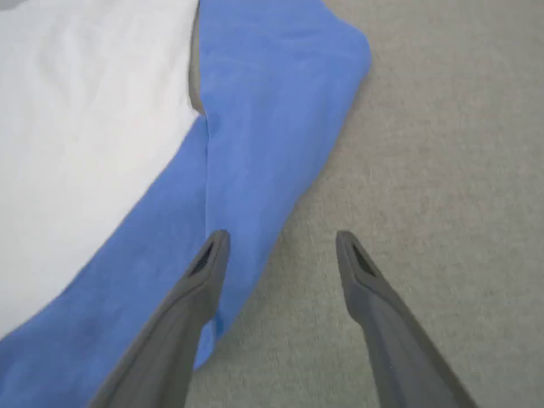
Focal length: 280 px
> Checking: how far is point (201,125) from point (306,136), in centimeters?
6.9
> In this image, is point (24,279) over 12 cm away from the camera?
Yes.
> Quick one: point (95,318) nearer the lens than point (306,136)?
Yes.
